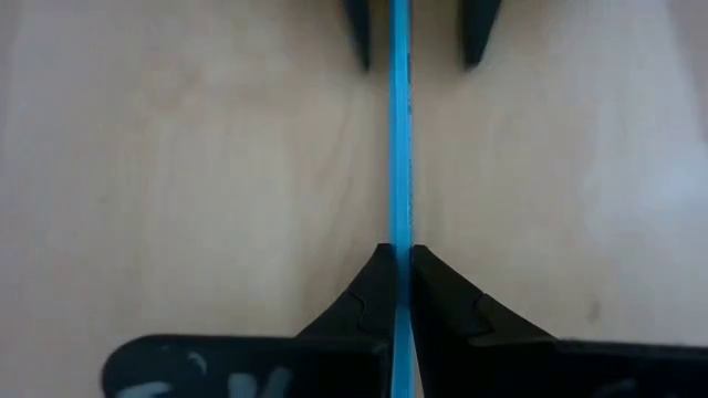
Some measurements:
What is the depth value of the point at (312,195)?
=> About 12.1 centimeters
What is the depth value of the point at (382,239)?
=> About 11.9 centimeters
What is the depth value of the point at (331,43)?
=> About 13.1 centimeters
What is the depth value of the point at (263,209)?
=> About 12.1 centimeters
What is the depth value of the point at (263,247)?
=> About 12.0 centimeters
